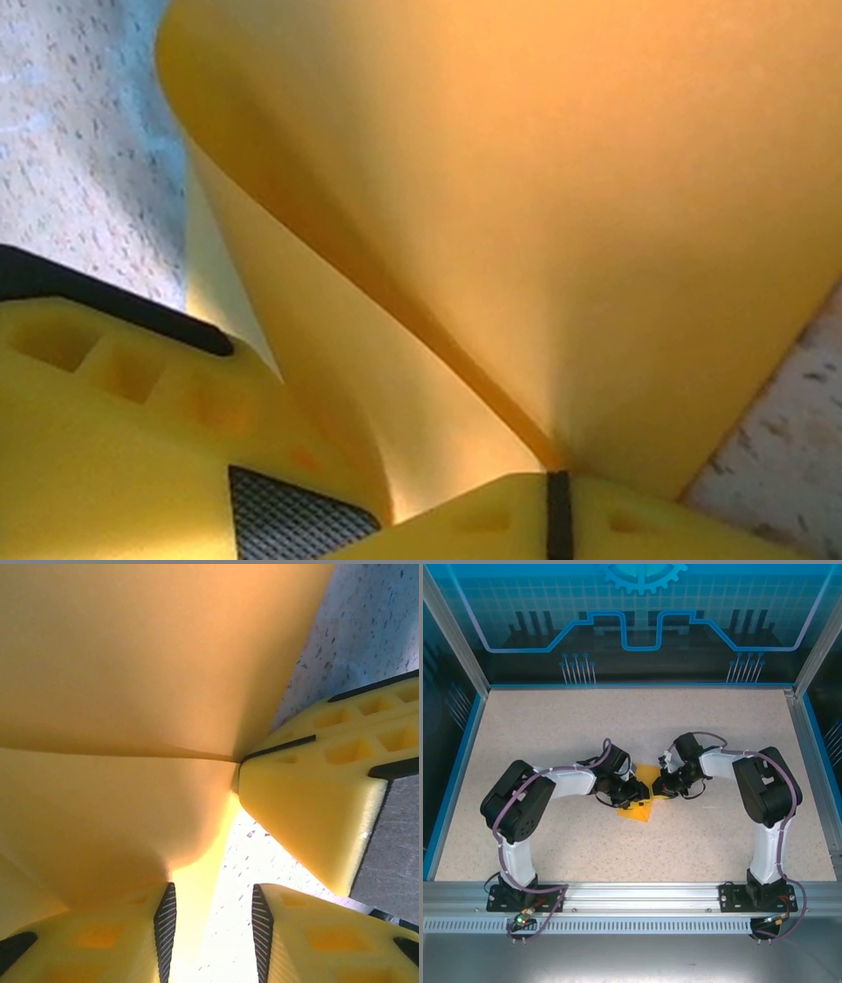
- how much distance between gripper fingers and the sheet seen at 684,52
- 5.3 cm
